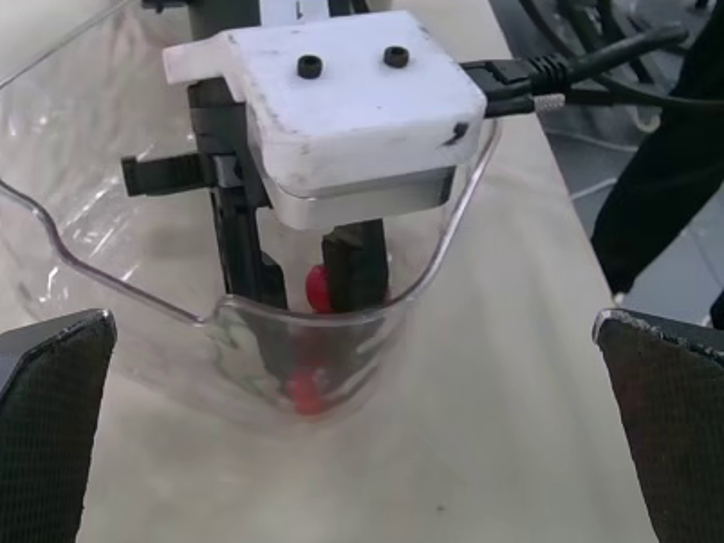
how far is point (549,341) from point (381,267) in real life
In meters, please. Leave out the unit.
0.089

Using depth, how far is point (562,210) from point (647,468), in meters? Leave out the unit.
0.270

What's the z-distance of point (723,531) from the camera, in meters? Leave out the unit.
0.077

